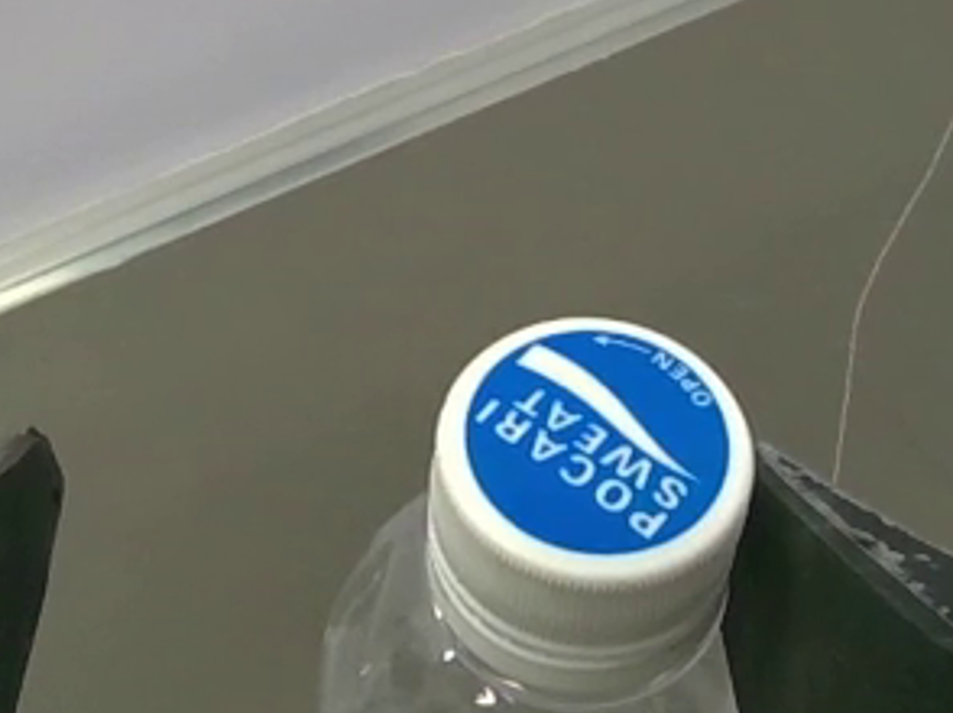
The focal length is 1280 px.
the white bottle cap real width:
2.7 centimeters.
